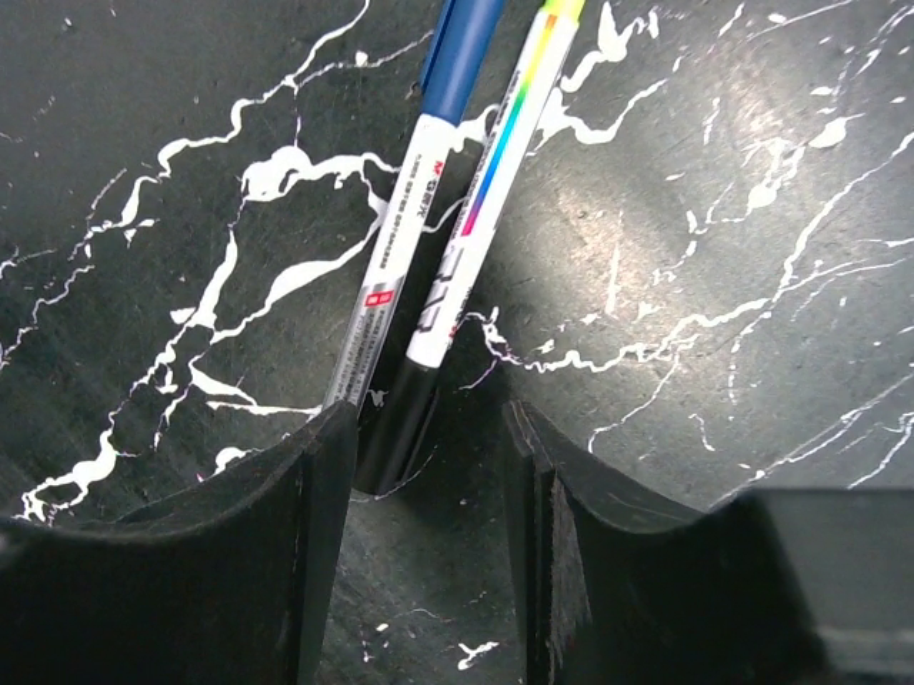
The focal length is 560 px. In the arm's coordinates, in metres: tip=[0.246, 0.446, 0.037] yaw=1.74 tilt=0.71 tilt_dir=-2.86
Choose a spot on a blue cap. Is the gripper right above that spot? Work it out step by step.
Blue cap: pixel (467, 22)
Going straight down, the gripper lands at: (431, 401)
Offset right in the picture: about 0.009 m
Offset up in the picture: about 0.097 m
Picture right, in the arm's axes = (cos(yaw), sin(yaw)) = (cos(1.74), sin(1.74)) = (-0.168, 0.986)
Picture up, in the arm's axes = (-sin(yaw), cos(yaw)) = (-0.986, -0.168)
Move = offset right * picture right + offset up * picture up = 0.009 * (-0.168, 0.986) + 0.097 * (-0.986, -0.168) = (-0.097, -0.007) m
Target = tip + move = (0.246, 0.446) + (-0.097, -0.007) = (0.149, 0.439) m
Distance to move = sqrt((-0.097)^2 + (-0.007)^2) = 0.097 m
Lined up (within 0.02 m)? 0.097 >= 0.02, so no
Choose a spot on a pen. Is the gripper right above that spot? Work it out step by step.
Pen: pixel (389, 450)
Going straight down, the gripper lands at: (431, 401)
Offset right in the picture: about -0.013 m
Offset up in the picture: about -0.017 m
Picture right, in the arm's axes = (cos(yaw), sin(yaw)) = (cos(1.74), sin(1.74)) = (-0.168, 0.986)
Picture up, in the arm's axes = (-sin(yaw), cos(yaw)) = (-0.986, -0.168)
Move = offset right * picture right + offset up * picture up = -0.013 * (-0.168, 0.986) + (-0.017) * (-0.986, -0.168) = (0.019, -0.010) m
Target = tip + move = (0.246, 0.446) + (0.019, -0.010) = (0.265, 0.436) m
Distance to move = sqrt(0.019^2 + (-0.010)^2) = 0.021 m
Lined up (within 0.02 m)? 0.021 >= 0.02, so no
